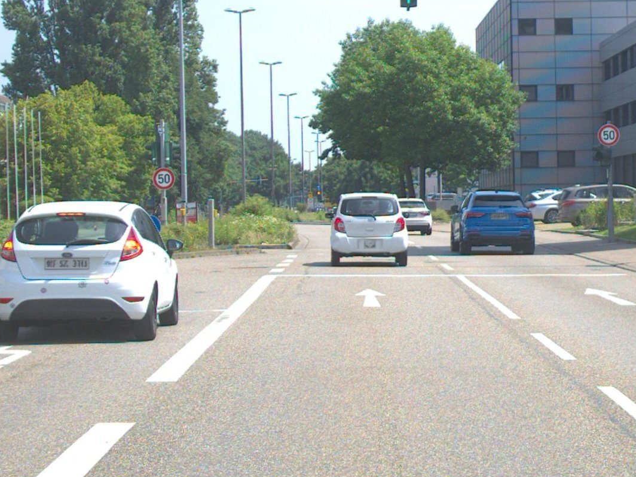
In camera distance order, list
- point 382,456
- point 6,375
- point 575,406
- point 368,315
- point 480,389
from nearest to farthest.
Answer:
1. point 382,456
2. point 575,406
3. point 480,389
4. point 6,375
5. point 368,315

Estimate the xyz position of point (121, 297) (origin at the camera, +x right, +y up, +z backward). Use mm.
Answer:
(-1993, -600, -20934)

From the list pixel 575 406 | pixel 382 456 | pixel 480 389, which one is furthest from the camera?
pixel 480 389

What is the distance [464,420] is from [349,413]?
0.83 meters

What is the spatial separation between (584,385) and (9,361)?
17.9ft

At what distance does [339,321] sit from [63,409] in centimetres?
965

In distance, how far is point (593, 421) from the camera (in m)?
13.4

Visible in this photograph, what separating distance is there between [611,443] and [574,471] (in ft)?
4.14

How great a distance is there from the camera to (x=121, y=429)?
43.2ft

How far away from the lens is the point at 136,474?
1107 centimetres

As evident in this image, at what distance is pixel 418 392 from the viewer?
50.6ft

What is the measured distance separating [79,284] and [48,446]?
342 inches

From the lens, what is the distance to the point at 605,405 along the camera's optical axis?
14.4 m

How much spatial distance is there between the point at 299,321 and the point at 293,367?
20.8 feet

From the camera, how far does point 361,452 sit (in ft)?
39.0

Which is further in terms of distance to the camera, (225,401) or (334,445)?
(225,401)

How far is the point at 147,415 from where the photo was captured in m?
14.1

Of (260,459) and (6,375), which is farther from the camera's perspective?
(6,375)

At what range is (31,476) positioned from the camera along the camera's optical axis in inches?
435

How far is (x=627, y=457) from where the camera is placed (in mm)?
11624

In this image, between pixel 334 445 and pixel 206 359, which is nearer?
pixel 334 445

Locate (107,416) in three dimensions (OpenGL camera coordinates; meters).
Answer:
(-1.43, -1.20, -13.97)

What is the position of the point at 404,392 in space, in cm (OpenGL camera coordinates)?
(65, -115, -1541)
